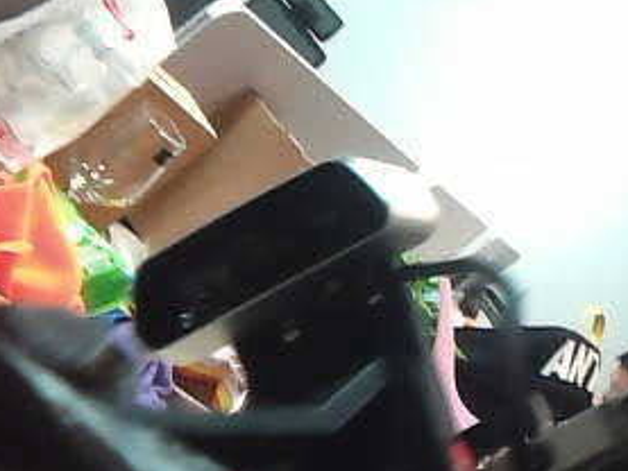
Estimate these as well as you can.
The actual distance between pixel (x=94, y=155) and pixel (x=547, y=277) is close to 3.67 m.
From where the picture was taken, pixel (x=626, y=315) is about 4.44 m away.
From the lens, pixel (x=329, y=257) is about 0.24 m away.
In camera coordinates, pixel (x=420, y=444) has a depth of 0.20 m.
The photo places pixel (x=94, y=155) at a depth of 1.07 m.
